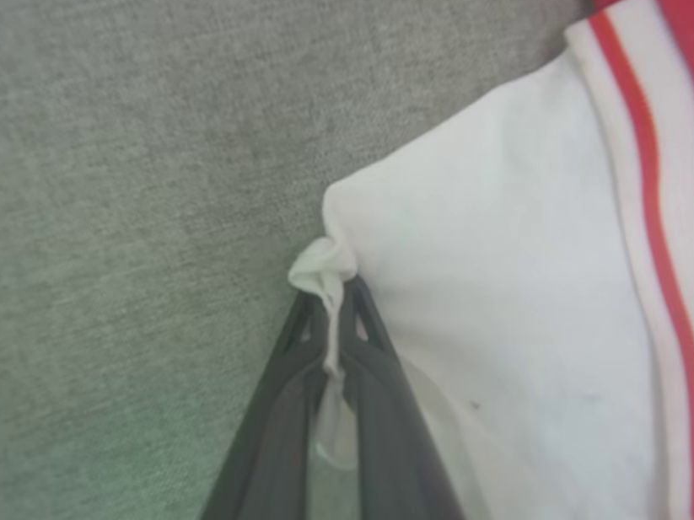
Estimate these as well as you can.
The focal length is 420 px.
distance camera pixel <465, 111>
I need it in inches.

Its depth is about 3.7 inches.

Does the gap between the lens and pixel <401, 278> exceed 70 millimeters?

yes

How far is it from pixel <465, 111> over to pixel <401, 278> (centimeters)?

My estimate is 4.1 centimeters.

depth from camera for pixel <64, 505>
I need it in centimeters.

Somewhere near 9.4 centimeters.

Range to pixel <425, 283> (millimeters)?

97 millimeters or so.

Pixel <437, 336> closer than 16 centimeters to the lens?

yes

